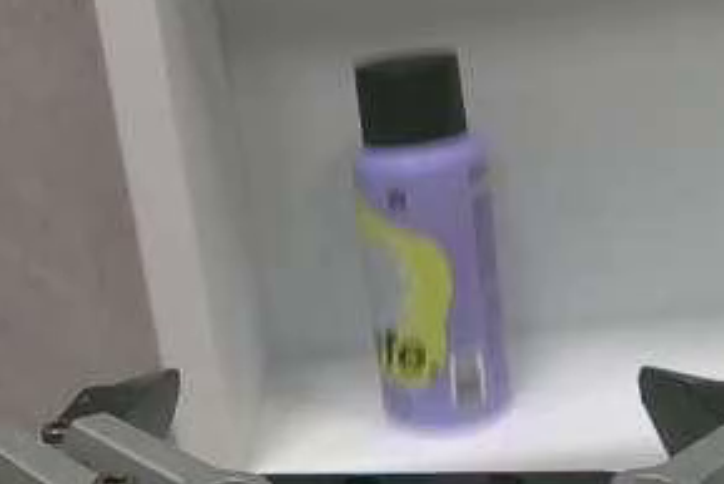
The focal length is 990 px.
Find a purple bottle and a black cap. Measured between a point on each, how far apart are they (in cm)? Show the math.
Purple bottle: pixel (419, 166), depth ≈ 30.1 cm
Black cap: pixel (409, 96), depth ≈ 30.1 cm
Difference in the image plane ≈ 2.2 cm
Depth difference = 30.1 - 30.1 = 0.0 cm
Total distance = √(difference in the image plane² + depth difference²) = √(2.2² + 0.0²) = 2.2 cm
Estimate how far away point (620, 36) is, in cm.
36.3
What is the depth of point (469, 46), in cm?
36.5
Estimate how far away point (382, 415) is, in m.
0.339
